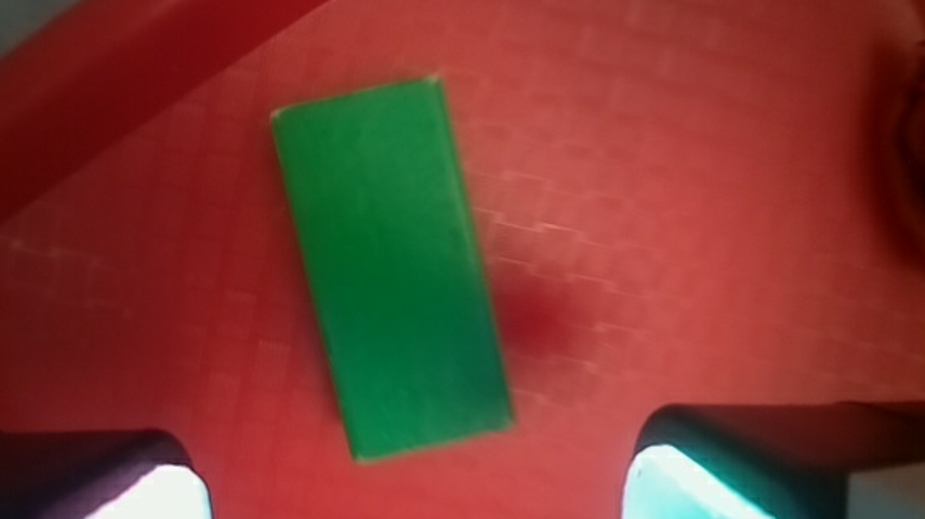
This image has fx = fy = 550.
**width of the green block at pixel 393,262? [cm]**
I'd put it at 2.8 cm.

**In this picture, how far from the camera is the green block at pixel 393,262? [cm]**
Depth: 9.0 cm.

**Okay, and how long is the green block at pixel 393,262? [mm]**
Looks like 61 mm.

